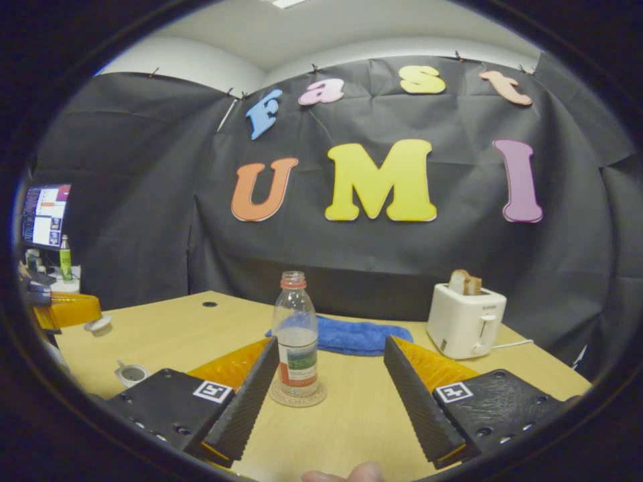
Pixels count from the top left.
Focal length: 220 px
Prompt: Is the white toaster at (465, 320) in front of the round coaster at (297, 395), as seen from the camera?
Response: Nope

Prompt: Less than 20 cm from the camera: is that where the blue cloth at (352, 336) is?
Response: Nope

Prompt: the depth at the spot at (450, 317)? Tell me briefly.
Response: Close to 40 cm.

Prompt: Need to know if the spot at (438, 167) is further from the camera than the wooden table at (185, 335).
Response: Yep

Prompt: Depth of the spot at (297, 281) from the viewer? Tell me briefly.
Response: Its depth is about 26 cm.

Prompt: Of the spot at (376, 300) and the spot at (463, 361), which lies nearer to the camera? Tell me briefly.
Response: The spot at (463, 361) is the nearer one.

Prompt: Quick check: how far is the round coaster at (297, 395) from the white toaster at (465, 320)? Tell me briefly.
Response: 35 cm or so.

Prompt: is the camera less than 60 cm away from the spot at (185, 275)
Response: Nope

